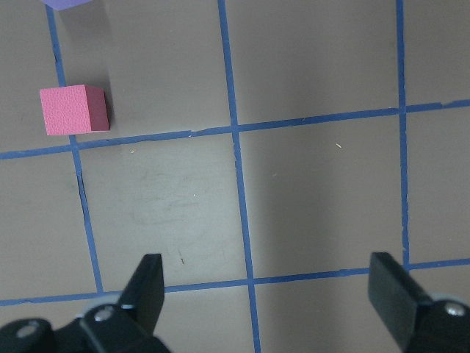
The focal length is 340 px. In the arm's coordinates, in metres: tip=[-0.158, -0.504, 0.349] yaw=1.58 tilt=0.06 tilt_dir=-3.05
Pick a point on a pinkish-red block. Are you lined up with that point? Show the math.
Pinkish-red block: pixel (74, 109)
Going straight down, the gripper lands at: (255, 166)
Gap right in the image: about -0.234 m
Gap up in the image: about 0.085 m
Image right, in the arm's axes = (cos(yaw), sin(yaw)) = (cos(1.58), sin(1.58)) = (-0.009, 1.000)
Image up, in the arm's axes = (-sin(yaw), cos(yaw)) = (-1.000, -0.009)
Move = gap right * image right + gap up * image up = -0.234 * (-0.009, 1.000) + 0.085 * (-1.000, -0.009) = (-0.083, -0.235) m
Target = tip + move = (-0.158, -0.504) + (-0.083, -0.235) = (-0.241, -0.739) m
Length of the move = sqrt((-0.083)^2 + (-0.235)^2) = 0.249 m
Lined up (within 0.02 m)? 0.249 >= 0.02, so no
